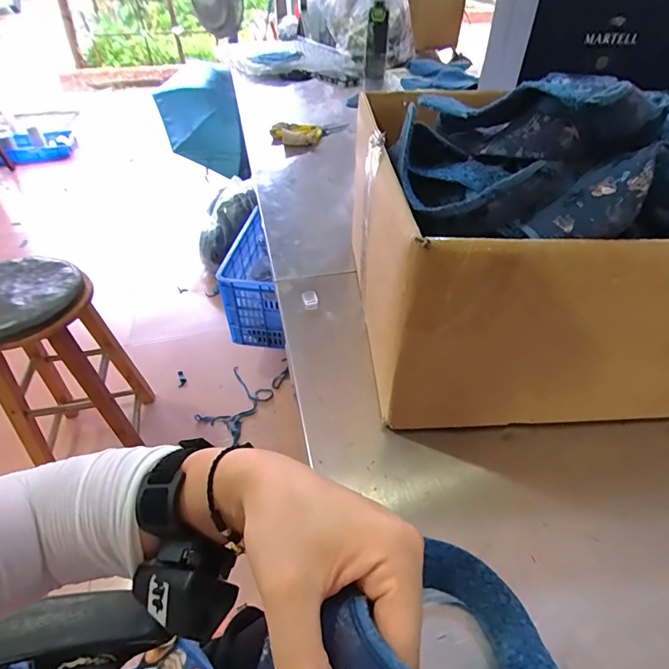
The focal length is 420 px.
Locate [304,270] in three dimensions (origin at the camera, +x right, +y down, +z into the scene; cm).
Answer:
(-4.2, -9.0, 59.3)

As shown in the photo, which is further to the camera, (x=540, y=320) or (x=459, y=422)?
(x=459, y=422)

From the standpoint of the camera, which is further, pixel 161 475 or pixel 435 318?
pixel 435 318

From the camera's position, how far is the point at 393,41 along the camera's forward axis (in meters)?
1.66

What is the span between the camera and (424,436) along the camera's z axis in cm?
39.4

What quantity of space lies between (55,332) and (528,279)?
97.5 cm

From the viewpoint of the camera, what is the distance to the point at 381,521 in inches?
7.10

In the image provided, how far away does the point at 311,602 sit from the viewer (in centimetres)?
16.2

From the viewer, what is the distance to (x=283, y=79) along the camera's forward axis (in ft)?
5.14

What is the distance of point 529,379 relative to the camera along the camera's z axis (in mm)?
342

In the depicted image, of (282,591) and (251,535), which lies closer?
(282,591)

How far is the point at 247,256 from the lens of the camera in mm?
1500

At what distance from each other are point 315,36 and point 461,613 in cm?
236.8

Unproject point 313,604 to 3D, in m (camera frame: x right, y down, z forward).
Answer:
(-0.008, 0.104, 0.162)

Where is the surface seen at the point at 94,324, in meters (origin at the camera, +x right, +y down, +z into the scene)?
(-0.653, -0.027, 1.143)

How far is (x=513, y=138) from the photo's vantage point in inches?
12.60

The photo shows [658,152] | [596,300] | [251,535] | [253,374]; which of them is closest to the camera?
[251,535]

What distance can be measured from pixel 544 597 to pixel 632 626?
0.06 meters

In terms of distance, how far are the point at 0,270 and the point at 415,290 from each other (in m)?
1.10

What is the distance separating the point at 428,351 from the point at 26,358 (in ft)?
4.03

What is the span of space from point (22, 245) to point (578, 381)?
277.7 cm

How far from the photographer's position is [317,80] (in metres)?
1.58

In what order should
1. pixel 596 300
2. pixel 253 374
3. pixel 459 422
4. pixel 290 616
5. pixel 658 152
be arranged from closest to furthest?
pixel 290 616 < pixel 658 152 < pixel 596 300 < pixel 459 422 < pixel 253 374
